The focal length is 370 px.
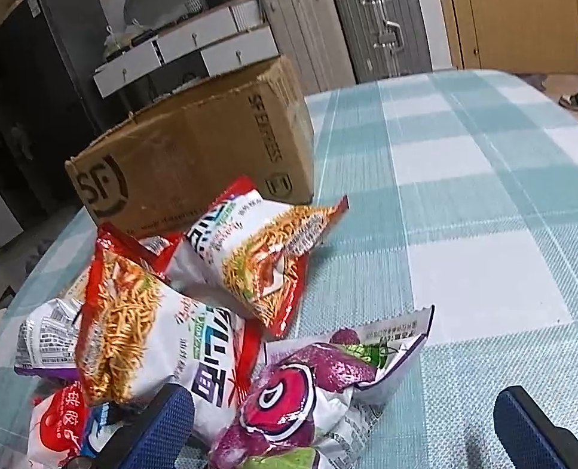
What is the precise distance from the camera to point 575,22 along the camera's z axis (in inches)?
62.56

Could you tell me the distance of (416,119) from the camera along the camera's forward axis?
1.307ft

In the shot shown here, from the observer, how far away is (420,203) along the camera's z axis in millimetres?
265

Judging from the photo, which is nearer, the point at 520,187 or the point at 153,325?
the point at 153,325

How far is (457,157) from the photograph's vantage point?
30.3 cm

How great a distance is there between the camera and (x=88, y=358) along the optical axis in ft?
0.415

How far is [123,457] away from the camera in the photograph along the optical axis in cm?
6.8

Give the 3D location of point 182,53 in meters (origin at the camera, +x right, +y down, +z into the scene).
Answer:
(-0.604, -0.992, 1.764)

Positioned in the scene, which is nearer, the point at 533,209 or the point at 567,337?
the point at 567,337

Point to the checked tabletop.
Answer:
(535, 245)

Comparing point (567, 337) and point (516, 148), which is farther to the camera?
point (516, 148)

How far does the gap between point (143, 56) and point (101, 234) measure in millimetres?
1995

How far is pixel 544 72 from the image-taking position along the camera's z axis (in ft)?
6.193

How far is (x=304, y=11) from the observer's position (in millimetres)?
1573

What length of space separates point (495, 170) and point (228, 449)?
0.285 meters

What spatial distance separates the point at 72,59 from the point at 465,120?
2.336m

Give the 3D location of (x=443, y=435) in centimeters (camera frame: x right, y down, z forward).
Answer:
(6.4, 8.4, 12.7)

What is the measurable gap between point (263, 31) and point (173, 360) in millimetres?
1883
